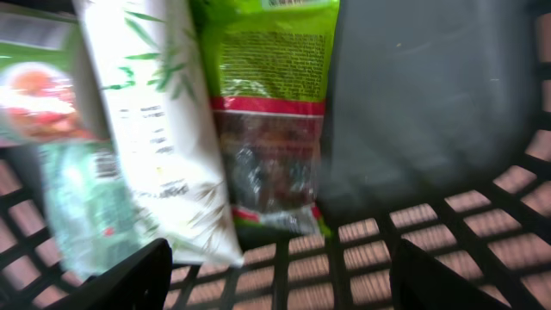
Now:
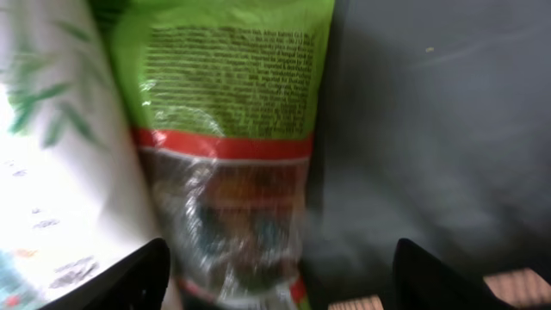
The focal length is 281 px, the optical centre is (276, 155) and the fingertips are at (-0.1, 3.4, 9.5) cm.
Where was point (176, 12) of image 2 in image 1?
[240, 24]
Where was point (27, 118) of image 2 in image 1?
[166, 81]
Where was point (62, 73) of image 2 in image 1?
[184, 57]
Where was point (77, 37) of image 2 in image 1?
[190, 38]
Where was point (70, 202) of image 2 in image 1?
[179, 136]
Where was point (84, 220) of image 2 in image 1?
[185, 149]
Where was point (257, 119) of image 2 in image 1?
[291, 87]
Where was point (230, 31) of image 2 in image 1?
[274, 34]
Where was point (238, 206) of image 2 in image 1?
[278, 146]
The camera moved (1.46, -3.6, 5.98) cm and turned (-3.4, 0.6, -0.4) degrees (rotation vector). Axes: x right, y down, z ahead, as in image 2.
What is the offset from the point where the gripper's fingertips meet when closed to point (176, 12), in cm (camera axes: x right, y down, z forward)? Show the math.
In image 1: (240, 24)
Lens distortion: small
Without the rotation = (240, 24) rotated by (3.4, -0.6, 0.4) degrees = (237, 3)
Parallax in x = 237 − 176 = 61 px
Pixels from centre = 237 − 276 = -39 px
Depth = (focal length × move right − pixels from centre × move ahead) / parallax = (281 × 1.46 − (-39) × 5.98) / 61 = (410.26 − (-233.22)) / 61 = 643.48 / 61 = 10.5 cm
Right of the camera = (x − centre x) × depth / focal length = (176 − 276) × 10.5 / 281 = -3.7 cm
Down from the camera = (y − centre y) × depth / focal length = (12 − 155) × 10.5 / 281 = -5.3 cm
From the fingertips = (right, down, depth) − fingertips = (-3.7, -5.3, 10.5) − (-0.1, 3.4, 9.5) = (-3.6, -8.7, 1.0) cm
Between the fingers? no
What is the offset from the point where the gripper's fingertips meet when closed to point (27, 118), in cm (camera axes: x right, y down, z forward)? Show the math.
In image 1: (166, 81)
Lens distortion: small
Without the rotation = (166, 81) rotated by (3.4, -0.6, 0.4) degrees = (161, 62)
Parallax in x = 161 − 27 = 134 px
Pixels from centre = 161 − 276 = -115 px
Depth = (focal length × move right − pixels from centre × move ahead) / parallax = (281 × 1.46 − (-115) × 5.98) / 134 = (410.26 − (-687.7)) / 134 = 1097.96 / 134 = 8.2 cm
Right of the camera = (x − centre x) × depth / focal length = (27 − 276) × 8.2 / 281 = -7.3 cm
Down from the camera = (y − centre y) × depth / focal length = (118 − 155) × 8.2 / 281 = -1.1 cm
From the fingertips = (right, down, depth) − fingertips = (-7.3, -1.1, 8.2) − (-0.1, 3.4, 9.5) = (-7.2, -4.5, -1.3) cm
Between the fingers? no
